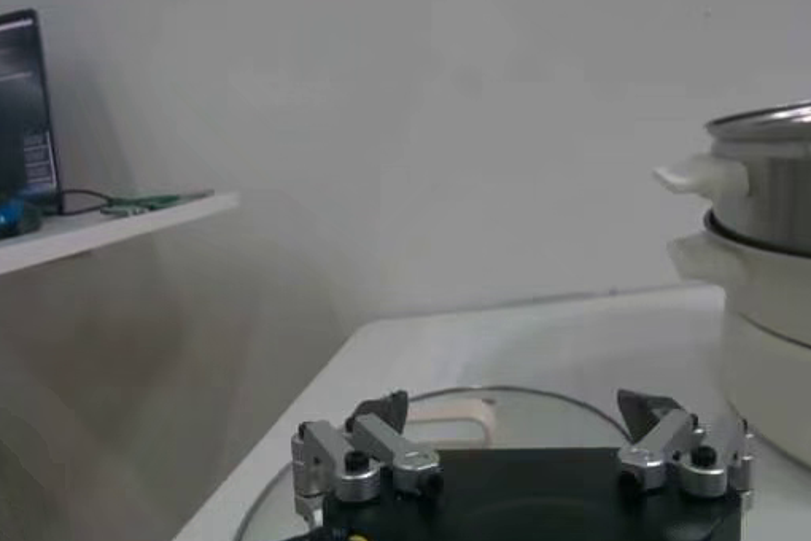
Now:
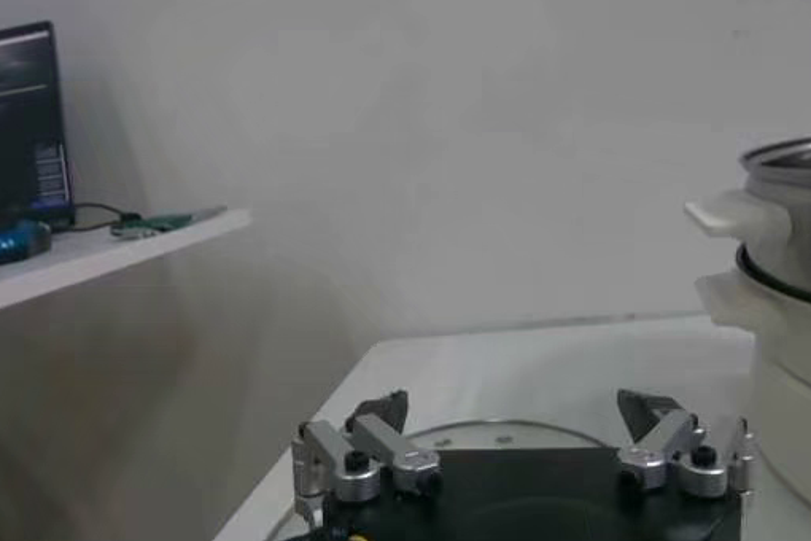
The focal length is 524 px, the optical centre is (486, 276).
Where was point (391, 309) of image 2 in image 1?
[379, 290]
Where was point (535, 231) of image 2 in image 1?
[518, 210]
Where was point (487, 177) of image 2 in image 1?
[470, 158]
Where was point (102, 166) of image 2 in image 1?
[89, 154]
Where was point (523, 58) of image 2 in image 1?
[503, 40]
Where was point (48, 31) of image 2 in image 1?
[32, 19]
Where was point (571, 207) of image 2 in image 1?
[553, 186]
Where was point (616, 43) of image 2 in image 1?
[592, 25]
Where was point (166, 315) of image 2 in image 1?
[155, 302]
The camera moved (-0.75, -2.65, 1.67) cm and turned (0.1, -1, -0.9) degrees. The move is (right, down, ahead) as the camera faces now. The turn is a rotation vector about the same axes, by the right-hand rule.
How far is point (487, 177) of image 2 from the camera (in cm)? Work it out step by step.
Same point in image 1: (470, 158)
Lens distortion: small
With the camera's turn undone = (470, 158) rotated by (-0.1, 1, 0.9) degrees = (481, 159)
Shift in y = 159 - 177 = -18 px
Pixels from centre = 159 - 276 = -117 px
Depth = (focal length × move down - pixels from centre × move ahead) / shift = (524 × (-2.65) - (-117) × 1.67) / (-18) = (-1388.6 - (-195.39)) / (-18) = -1193.21 / (-18) = 66.3 cm
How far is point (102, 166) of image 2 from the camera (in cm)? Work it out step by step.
Same point in image 1: (89, 154)
Lens distortion: small
With the camera's turn undone = (89, 154) rotated by (-0.1, 1, 0.9) degrees = (105, 150)
Shift in y = 150 - 166 = -16 px
Pixels from centre = 150 - 276 = -126 px
Depth = (focal length × move down - pixels from centre × move ahead) / shift = (524 × (-2.65) - (-126) × 1.67) / (-16) = (-1388.6 - (-210.42)) / (-16) = -1178.18 / (-16) = 73.6 cm
